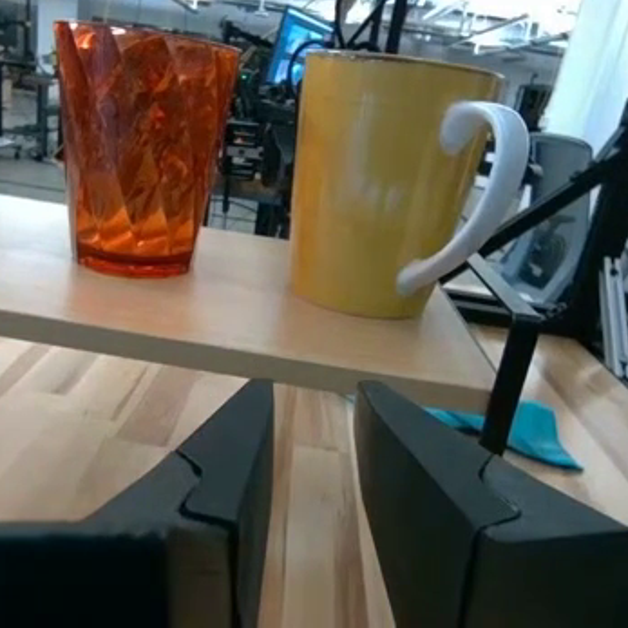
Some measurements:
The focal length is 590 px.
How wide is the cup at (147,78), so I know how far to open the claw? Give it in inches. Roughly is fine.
Approximately 3 inches
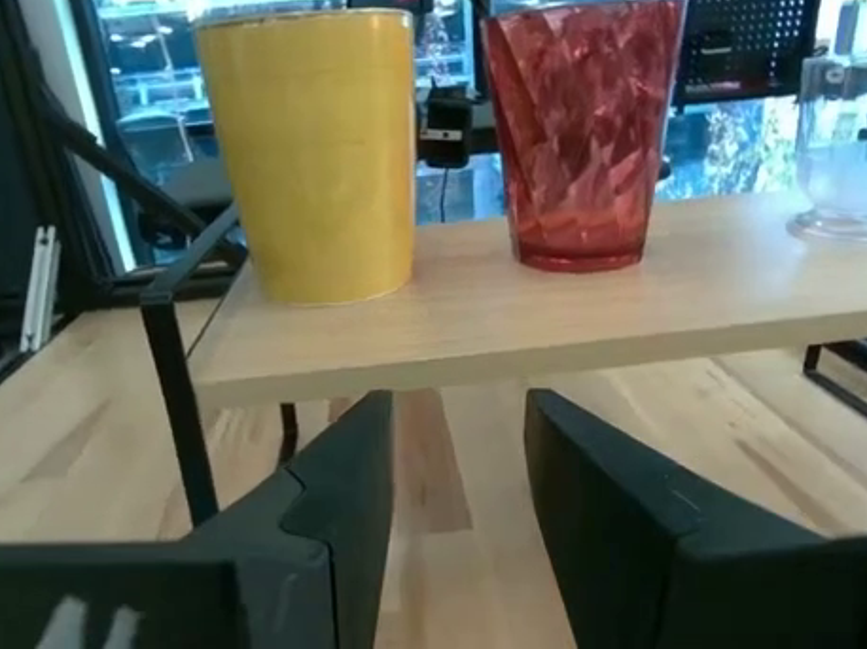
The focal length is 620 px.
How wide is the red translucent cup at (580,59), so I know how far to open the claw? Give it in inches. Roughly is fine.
Approximately 3 inches
